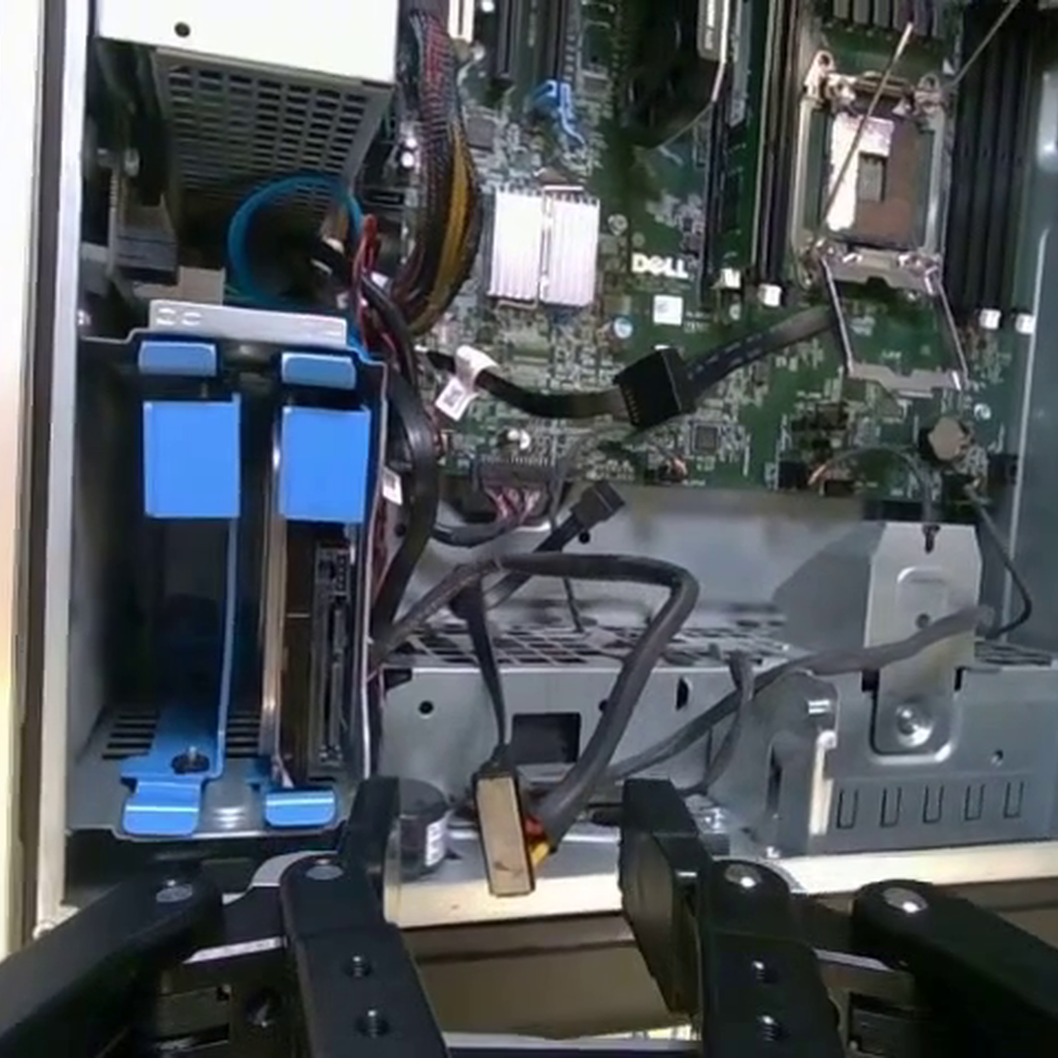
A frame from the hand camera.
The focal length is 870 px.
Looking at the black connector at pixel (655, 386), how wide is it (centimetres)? 1.4 cm
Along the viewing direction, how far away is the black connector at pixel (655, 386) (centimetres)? 17.4 cm
